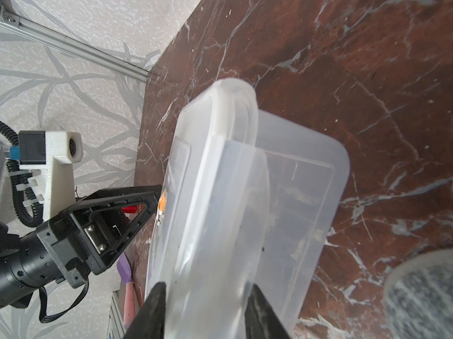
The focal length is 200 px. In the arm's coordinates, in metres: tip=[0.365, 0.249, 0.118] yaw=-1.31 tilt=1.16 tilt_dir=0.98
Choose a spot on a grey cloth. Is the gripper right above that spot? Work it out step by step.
Grey cloth: at (442, 289)
Where the gripper would land: (327, 274)
Error right in the picture ≈ 0.060 m
Error up in the picture ≈ 0.001 m
Picture right, in the arm's axes = (cos(yaw), sin(yaw)) = (cos(-1.31), sin(-1.31)) = (0.258, -0.966)
Picture up, in the arm's axes = (-sin(yaw), cos(yaw)) = (0.966, 0.258)
Move = error right · picture right + error up · picture up = 0.060 · (0.258, -0.966) + 0.001 · (0.966, 0.258) = (0.016, -0.058) m
Target = tip + move = (0.365, 0.249) + (0.016, -0.058) = (0.381, 0.191) m
Distance to move = √(0.016² + (-0.058)²) = 0.060 m
Lined up (within 0.02 m)? 0.060 ≥ 0.02, so no
